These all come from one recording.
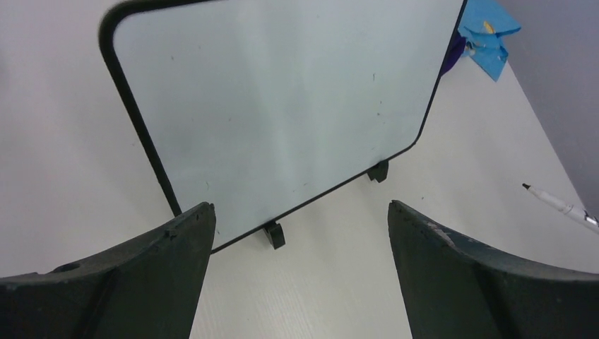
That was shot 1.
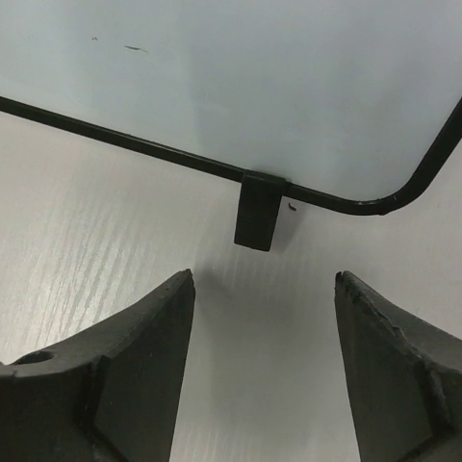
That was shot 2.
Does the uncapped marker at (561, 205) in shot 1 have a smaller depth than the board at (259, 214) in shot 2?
No.

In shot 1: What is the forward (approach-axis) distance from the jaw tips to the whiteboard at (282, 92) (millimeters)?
99

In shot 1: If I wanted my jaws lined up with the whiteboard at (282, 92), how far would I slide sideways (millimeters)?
left by 13

